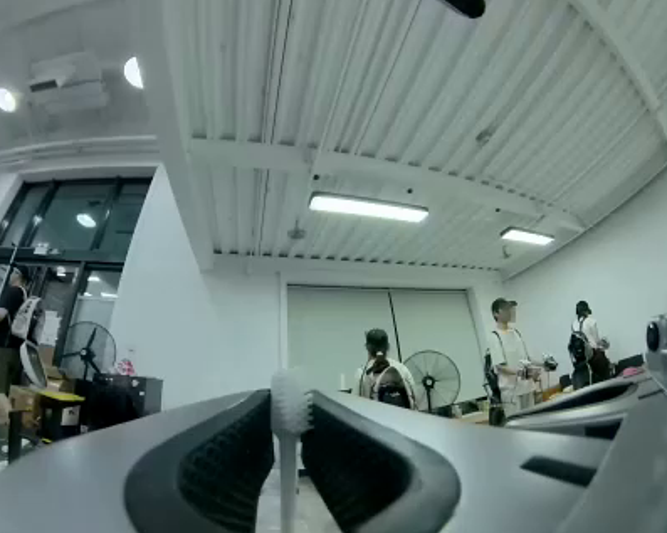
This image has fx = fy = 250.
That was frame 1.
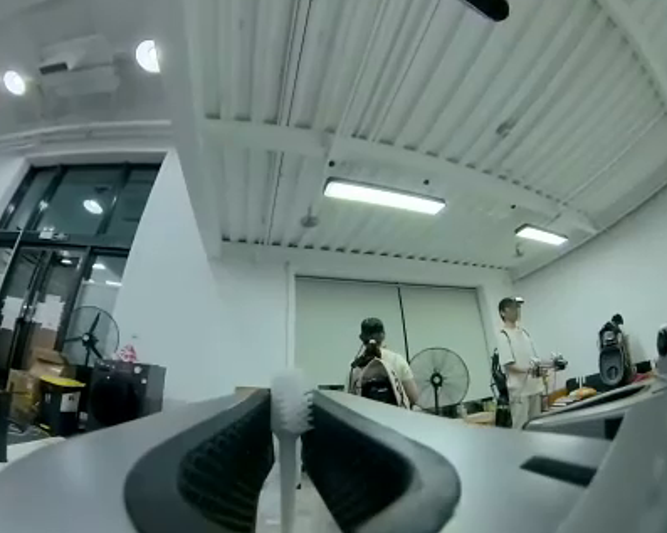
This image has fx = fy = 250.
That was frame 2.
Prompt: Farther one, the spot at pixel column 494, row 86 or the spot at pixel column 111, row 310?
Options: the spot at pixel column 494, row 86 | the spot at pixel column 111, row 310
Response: the spot at pixel column 111, row 310

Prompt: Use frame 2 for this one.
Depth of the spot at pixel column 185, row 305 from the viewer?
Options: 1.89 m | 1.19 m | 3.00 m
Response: 3.00 m

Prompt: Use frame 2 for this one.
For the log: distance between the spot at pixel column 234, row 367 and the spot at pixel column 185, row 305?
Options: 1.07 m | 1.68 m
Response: 1.07 m

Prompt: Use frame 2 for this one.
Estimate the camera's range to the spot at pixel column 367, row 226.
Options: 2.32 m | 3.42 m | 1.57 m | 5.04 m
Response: 3.42 m

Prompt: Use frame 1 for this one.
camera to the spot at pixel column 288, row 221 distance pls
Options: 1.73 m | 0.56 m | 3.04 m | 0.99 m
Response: 3.04 m

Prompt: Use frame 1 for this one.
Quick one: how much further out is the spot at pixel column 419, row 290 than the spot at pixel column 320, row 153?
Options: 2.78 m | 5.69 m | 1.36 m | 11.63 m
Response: 2.78 m

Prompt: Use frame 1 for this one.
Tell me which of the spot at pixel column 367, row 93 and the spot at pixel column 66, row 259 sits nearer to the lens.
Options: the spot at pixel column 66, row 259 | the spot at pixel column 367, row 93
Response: the spot at pixel column 367, row 93

